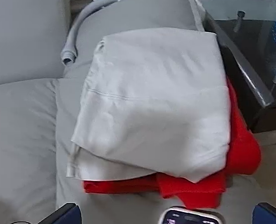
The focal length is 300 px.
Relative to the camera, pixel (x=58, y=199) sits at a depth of 43.1 cm.
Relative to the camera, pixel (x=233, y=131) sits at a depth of 39.8 cm.
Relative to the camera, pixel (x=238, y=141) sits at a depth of 38.7 cm.
